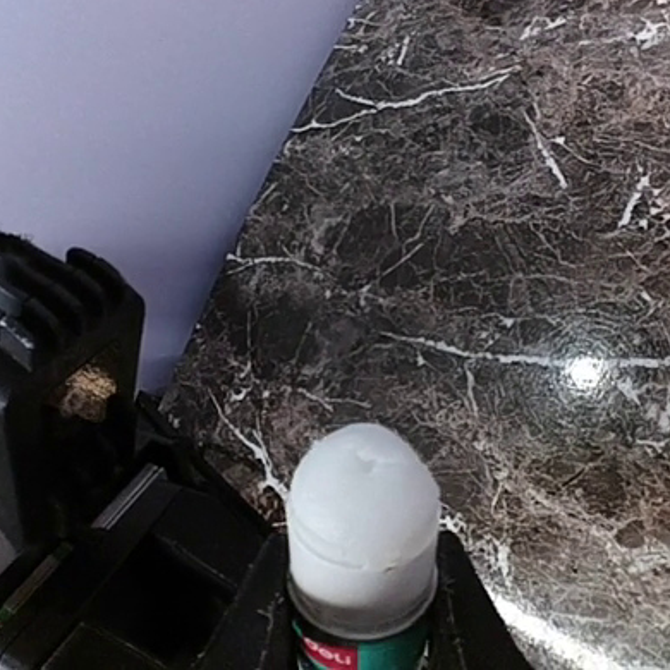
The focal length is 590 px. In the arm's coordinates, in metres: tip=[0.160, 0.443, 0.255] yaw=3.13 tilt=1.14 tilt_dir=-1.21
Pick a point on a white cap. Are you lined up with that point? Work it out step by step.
White cap: at (365, 497)
Where the gripper would land if it went straight down: (660, 551)
Offset right in the picture ~ 0.022 m, after correcting for the viewing angle (in raw pixels, the point is left of the landing spot)
Offset up in the picture ~ 0.005 m
Picture right, in the arm's axes = (cos(yaw), sin(yaw)) = (cos(3.13), sin(3.13)) = (-1.000, 0.012)
Picture up, in the arm's axes = (-sin(yaw), cos(yaw)) = (-0.012, -1.000)
Move = offset right * picture right + offset up * picture up = 0.022 * (-1.000, 0.012) + 0.005 * (-0.012, -1.000) = (-0.022, -0.005) m
Target = tip + move = (0.160, 0.443) + (-0.022, -0.005) = (0.138, 0.438) m
Length of the move = sqrt((-0.022)**2 + (-0.005)**2) = 0.023 m
Lined up (within 0.02 m)? 0.023 >= 0.02, so no
